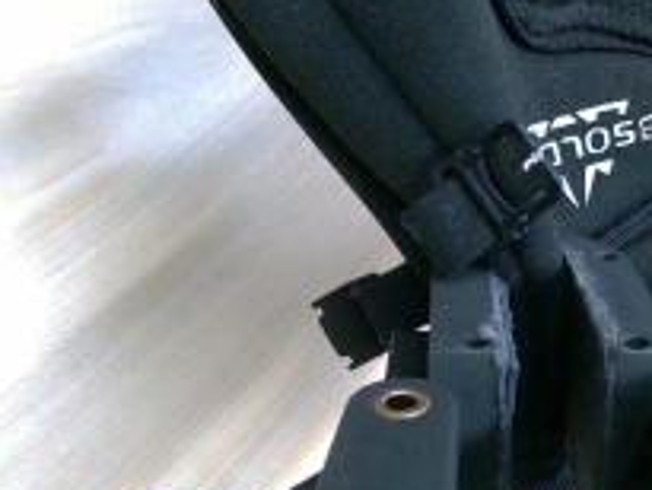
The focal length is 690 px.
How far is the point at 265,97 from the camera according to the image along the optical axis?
23.7 centimetres

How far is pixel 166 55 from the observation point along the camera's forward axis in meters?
0.23

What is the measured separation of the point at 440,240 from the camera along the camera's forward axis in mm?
93

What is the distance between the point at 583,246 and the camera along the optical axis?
3.89 inches

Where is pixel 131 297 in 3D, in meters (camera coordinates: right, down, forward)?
(-0.049, 0.014, 0.194)

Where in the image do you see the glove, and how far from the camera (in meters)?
(586, 27), 0.108 meters

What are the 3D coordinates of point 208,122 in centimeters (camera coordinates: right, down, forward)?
(-3.5, -3.8, 22.6)

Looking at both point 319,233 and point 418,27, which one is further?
point 319,233

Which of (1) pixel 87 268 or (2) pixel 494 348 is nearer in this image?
(2) pixel 494 348

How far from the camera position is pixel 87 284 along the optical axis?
0.19 metres

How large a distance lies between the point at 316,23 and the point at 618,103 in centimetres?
5.1

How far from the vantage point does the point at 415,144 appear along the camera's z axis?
9.6cm

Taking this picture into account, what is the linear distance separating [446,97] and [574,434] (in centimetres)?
4.9

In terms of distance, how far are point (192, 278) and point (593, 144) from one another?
0.13m

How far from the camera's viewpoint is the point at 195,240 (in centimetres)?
20.7

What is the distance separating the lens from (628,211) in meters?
0.11

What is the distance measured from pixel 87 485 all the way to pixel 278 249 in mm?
80

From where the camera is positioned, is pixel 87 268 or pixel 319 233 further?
pixel 319 233
